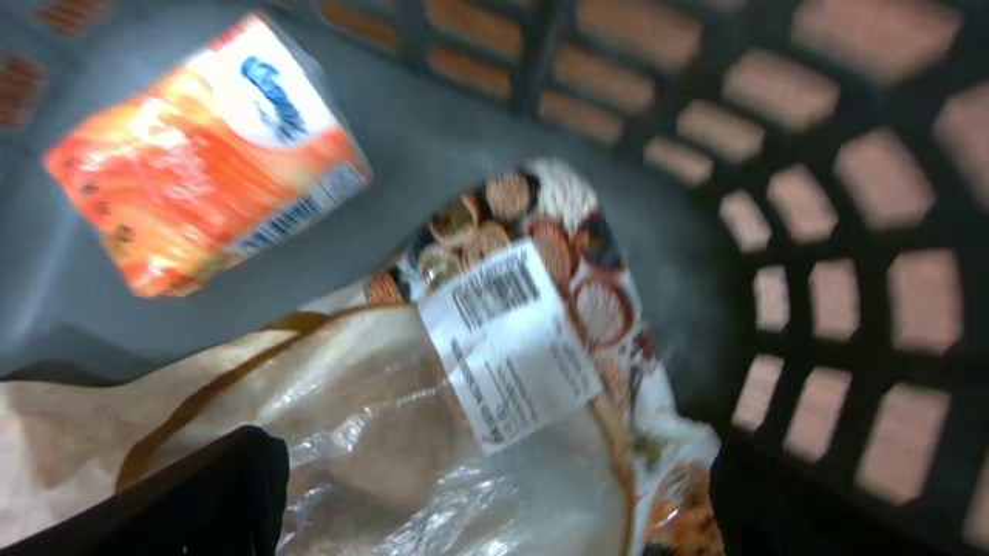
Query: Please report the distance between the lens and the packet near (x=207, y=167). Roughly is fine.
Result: Approximately 14 cm.
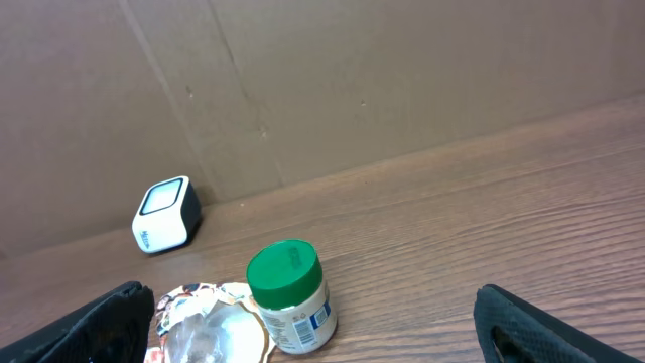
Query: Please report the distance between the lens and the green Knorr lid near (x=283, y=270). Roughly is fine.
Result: Approximately 28 cm.
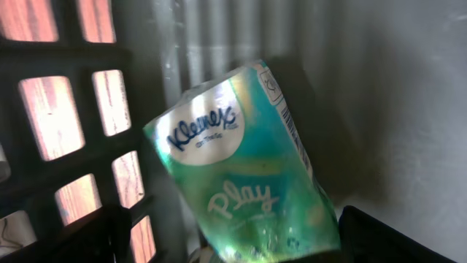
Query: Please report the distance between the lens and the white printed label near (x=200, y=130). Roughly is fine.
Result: Approximately 9 cm.
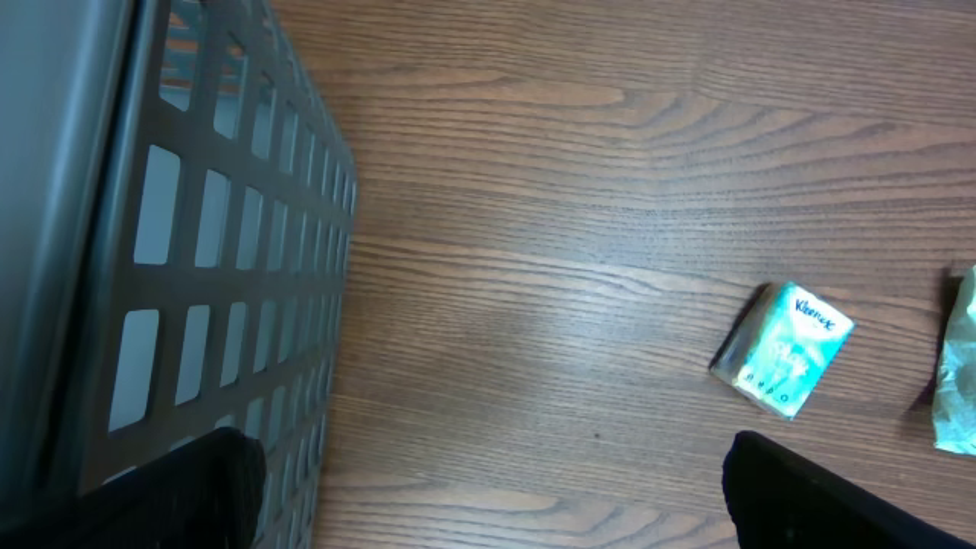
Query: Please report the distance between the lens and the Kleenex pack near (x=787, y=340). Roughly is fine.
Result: Approximately 31 cm.
